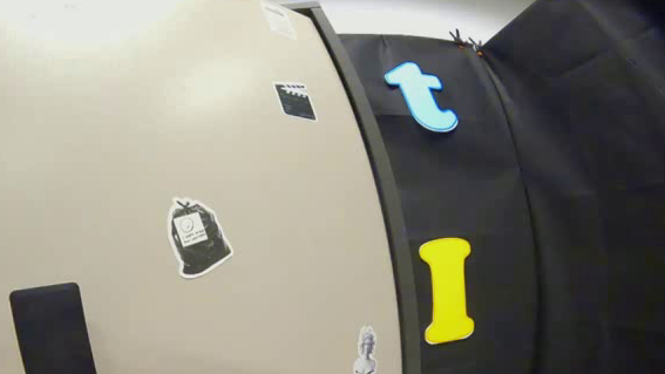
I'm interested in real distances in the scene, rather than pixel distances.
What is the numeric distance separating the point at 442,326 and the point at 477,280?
0.663 ft

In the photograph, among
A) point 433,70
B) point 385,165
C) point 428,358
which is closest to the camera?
point 385,165

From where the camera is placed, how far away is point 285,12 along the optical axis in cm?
45.1

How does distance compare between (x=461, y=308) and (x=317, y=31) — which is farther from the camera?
(x=461, y=308)

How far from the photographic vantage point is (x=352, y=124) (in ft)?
1.482

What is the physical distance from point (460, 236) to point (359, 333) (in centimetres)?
92.0

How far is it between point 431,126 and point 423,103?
0.098 metres

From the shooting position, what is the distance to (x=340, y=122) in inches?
16.90

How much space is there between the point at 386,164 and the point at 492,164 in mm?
955

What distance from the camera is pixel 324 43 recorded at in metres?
0.497

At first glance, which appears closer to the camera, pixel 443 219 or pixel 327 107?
pixel 327 107

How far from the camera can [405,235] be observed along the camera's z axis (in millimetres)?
442

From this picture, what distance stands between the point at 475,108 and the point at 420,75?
235mm

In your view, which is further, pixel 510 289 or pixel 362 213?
pixel 510 289

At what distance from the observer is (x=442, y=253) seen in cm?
114.8

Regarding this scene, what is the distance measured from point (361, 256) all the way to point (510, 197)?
106.3 centimetres

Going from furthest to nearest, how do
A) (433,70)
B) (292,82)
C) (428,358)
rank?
(433,70) > (428,358) > (292,82)

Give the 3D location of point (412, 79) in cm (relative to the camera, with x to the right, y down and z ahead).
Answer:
(31.5, -45.2, 132.6)

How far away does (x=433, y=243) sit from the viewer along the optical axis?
1.152 m

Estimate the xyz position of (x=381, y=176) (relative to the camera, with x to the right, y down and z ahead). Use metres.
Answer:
(0.059, -0.016, 0.450)

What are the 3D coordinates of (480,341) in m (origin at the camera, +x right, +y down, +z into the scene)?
(0.524, 0.509, 1.088)

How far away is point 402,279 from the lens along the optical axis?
420mm

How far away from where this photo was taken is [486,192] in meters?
1.230
